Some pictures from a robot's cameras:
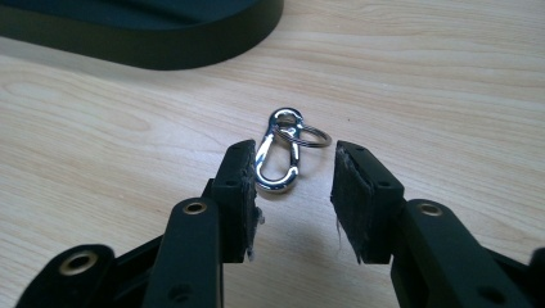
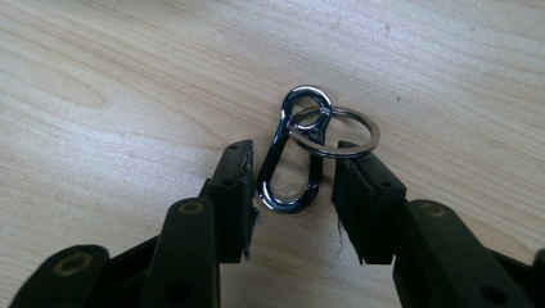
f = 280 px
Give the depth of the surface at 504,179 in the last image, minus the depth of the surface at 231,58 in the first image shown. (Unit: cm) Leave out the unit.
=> -7.0
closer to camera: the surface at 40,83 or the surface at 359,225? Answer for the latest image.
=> surface at 359,225
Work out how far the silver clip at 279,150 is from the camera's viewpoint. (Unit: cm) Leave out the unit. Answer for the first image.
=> 14.6
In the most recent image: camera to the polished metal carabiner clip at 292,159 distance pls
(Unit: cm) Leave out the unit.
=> 10.9
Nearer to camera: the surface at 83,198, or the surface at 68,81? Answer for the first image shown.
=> surface at 83,198
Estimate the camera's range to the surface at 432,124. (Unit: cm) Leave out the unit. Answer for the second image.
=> 10.9
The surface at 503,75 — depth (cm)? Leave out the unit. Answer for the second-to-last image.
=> 17.7
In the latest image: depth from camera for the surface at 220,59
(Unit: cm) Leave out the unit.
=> 10.3
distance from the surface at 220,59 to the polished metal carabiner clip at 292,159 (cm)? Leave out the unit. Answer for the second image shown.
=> 4.6
